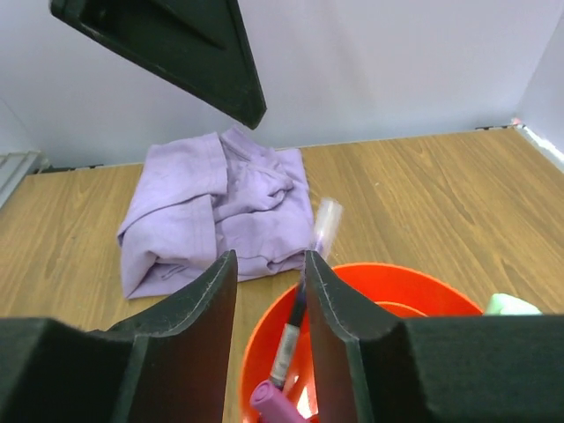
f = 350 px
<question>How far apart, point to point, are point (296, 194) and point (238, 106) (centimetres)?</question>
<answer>24.9 centimetres.</answer>
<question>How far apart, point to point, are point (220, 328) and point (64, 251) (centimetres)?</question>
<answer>34.4 centimetres.</answer>
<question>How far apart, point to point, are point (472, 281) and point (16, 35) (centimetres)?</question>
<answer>57.6 centimetres.</answer>
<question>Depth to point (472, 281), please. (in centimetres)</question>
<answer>32.3 centimetres.</answer>
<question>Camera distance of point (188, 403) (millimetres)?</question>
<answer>75 millimetres.</answer>
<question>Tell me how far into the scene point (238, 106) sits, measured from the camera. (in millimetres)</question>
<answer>156 millimetres.</answer>
